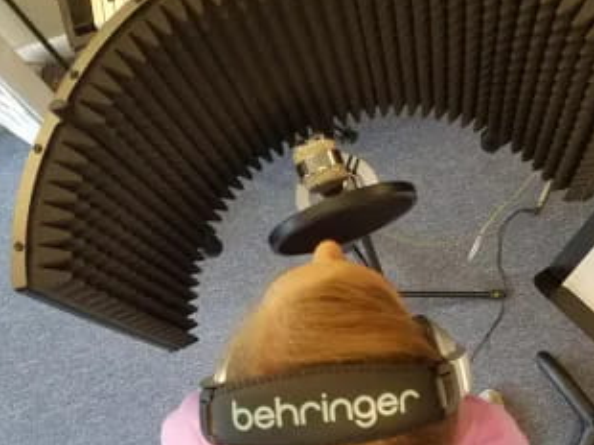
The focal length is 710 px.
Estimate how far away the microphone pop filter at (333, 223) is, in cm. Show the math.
Endpoints: (269, 244), (416, 193)
Physical size ~ 16.9 cm
Size in the image = sqrt((416 - 269)**2 + (244 - 193)**2) = 156 px
Distance from the camera = focal length * physical size / size in the image = 710 * 16.9 / 156 = 76.9 cm
